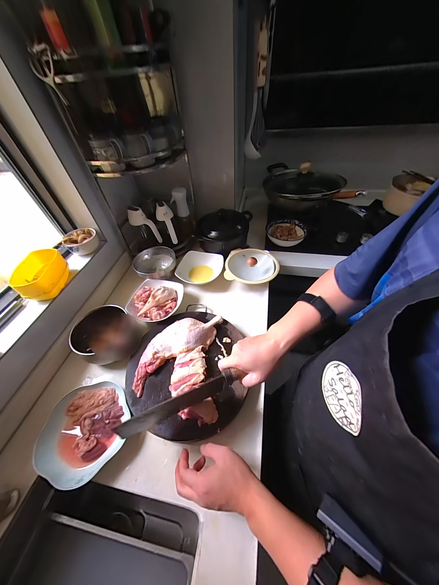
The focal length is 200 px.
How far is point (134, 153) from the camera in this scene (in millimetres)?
579

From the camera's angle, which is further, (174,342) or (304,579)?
(174,342)

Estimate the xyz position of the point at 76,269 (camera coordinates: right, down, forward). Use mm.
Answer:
(-459, -73, 651)

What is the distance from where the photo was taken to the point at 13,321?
0.53 m

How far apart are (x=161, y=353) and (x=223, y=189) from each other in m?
1.11

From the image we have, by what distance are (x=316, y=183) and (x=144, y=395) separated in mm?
1021

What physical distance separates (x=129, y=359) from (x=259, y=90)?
36.74 inches

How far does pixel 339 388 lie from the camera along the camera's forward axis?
233mm

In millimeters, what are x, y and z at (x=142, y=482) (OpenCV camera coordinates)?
(-160, 395, 419)

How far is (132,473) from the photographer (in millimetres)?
431

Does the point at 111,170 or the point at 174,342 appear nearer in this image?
the point at 174,342

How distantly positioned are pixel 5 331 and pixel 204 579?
2.170 ft

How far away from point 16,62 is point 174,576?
44.26 inches

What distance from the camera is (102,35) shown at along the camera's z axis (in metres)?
0.43

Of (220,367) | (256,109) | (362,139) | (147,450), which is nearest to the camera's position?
(220,367)

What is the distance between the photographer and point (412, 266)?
213 millimetres

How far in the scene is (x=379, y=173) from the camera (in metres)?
0.99

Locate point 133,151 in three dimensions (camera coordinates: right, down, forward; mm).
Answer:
(-244, -401, 575)

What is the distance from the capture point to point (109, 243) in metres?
0.76

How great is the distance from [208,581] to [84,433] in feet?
1.16

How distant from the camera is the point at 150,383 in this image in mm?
514

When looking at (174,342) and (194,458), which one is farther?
(174,342)

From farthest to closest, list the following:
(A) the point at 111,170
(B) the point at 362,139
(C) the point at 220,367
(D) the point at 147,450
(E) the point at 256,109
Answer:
(B) the point at 362,139
(E) the point at 256,109
(A) the point at 111,170
(D) the point at 147,450
(C) the point at 220,367
